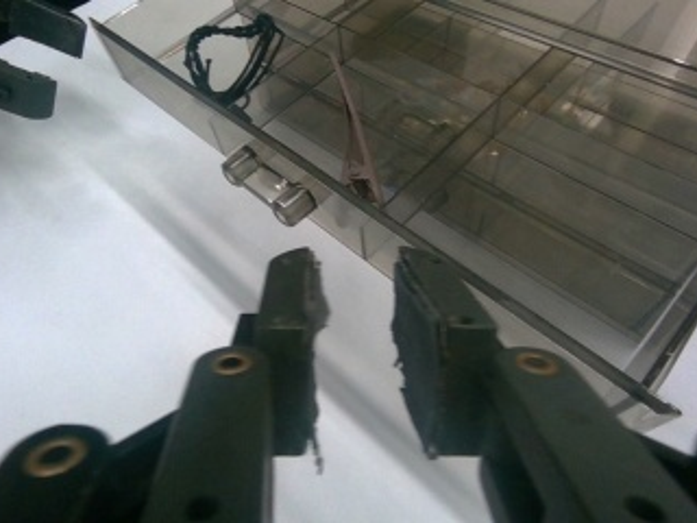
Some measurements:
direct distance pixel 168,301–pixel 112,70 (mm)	207
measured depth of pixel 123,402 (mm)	197
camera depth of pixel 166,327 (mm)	216
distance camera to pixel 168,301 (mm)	223
